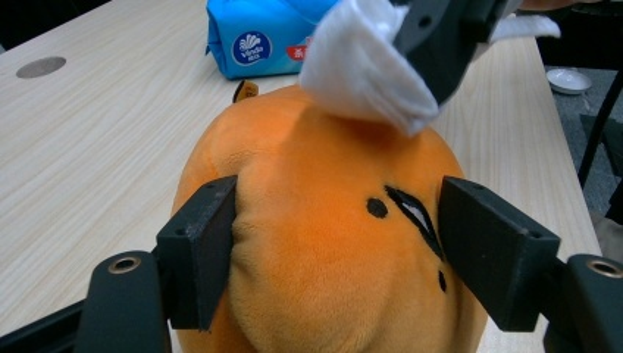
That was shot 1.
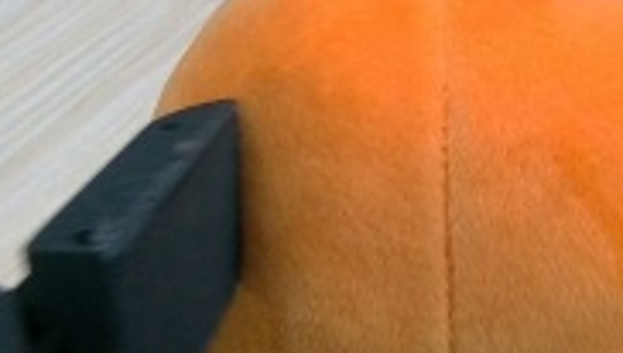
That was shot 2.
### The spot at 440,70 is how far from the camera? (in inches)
3.1

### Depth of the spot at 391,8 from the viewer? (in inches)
3.3

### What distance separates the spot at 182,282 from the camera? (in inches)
3.0

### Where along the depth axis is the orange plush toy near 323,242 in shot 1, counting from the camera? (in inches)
2.8

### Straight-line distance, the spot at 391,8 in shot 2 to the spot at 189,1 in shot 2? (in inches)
8.8

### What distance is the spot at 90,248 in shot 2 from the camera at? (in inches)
2.5

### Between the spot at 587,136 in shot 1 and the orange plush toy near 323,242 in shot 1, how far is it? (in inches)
59.2

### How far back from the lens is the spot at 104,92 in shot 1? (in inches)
12.2

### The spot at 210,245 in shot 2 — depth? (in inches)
3.2

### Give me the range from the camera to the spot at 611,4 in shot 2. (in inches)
3.8

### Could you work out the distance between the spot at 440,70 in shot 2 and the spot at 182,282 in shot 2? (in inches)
1.3

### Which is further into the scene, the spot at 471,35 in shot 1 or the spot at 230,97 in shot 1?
spot at 230,97 in shot 1

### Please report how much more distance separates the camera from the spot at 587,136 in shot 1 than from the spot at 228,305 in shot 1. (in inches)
43.0

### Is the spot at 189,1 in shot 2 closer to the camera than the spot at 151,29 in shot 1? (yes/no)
Yes.

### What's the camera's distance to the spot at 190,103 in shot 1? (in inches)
11.4

